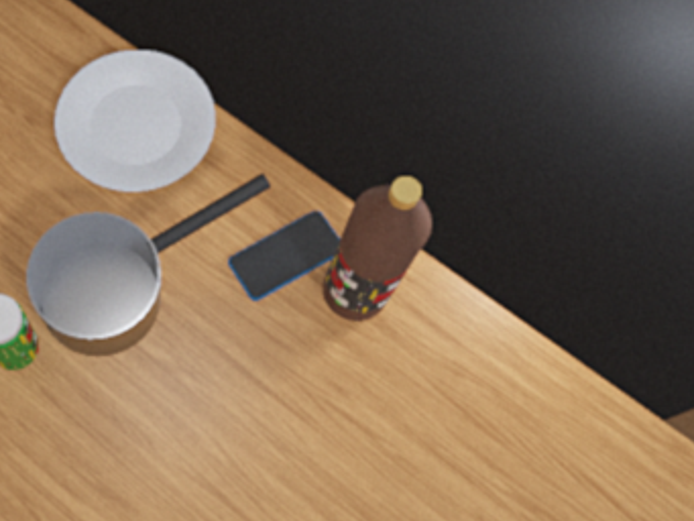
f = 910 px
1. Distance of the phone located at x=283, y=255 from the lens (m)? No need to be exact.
1.2m.
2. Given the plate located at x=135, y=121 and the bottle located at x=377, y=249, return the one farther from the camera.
The plate.
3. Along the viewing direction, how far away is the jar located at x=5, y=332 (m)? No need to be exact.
1.0m.
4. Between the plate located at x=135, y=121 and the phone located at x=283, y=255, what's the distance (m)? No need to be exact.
0.3m.
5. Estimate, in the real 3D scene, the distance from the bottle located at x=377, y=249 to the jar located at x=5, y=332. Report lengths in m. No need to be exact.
0.4m.
